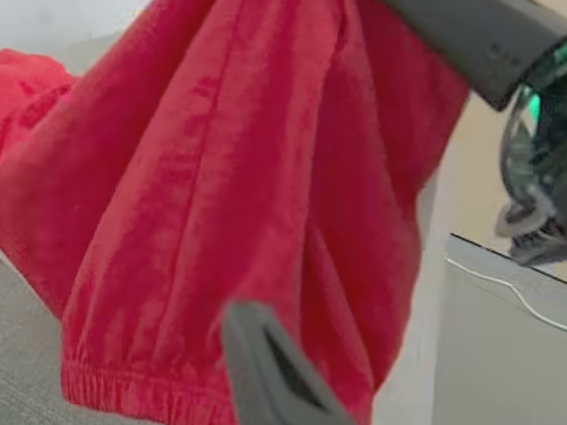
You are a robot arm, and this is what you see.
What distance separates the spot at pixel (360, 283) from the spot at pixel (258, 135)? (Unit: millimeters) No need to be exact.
60 millimetres
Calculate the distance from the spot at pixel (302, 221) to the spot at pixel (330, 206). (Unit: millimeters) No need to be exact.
16 millimetres
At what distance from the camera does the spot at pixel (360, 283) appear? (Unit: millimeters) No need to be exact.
232 millimetres
